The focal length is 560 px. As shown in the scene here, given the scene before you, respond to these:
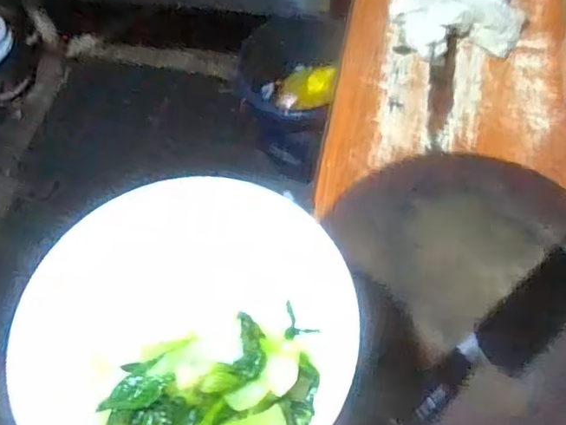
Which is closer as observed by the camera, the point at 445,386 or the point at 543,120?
the point at 445,386

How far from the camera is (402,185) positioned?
0.665 metres

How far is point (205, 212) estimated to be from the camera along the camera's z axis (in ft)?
1.551

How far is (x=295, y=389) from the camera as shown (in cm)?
40.6

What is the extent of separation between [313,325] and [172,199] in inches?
6.09

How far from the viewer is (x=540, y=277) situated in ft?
1.952

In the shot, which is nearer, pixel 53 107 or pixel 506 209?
pixel 506 209

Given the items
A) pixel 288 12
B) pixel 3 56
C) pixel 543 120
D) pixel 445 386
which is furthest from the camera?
pixel 3 56

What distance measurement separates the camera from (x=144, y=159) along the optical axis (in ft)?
6.408

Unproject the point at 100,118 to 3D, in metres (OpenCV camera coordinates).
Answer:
(-0.614, -0.319, 1.960)

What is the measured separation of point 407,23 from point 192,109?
1.166 m

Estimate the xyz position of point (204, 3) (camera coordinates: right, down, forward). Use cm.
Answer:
(-23.2, -62.2, 168.9)

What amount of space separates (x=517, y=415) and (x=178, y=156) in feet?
5.133

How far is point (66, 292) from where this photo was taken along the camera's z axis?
1.472 feet

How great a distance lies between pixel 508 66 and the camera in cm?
79.8

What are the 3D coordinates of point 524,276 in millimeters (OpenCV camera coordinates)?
(269, 71, 597)

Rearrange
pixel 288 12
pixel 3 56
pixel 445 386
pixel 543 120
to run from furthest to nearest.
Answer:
pixel 3 56
pixel 288 12
pixel 543 120
pixel 445 386

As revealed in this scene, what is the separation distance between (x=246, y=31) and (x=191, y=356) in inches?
55.11

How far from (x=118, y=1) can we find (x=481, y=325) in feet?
5.237

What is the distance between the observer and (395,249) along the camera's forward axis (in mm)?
653

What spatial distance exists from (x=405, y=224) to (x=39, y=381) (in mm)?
411

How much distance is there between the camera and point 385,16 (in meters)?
0.857
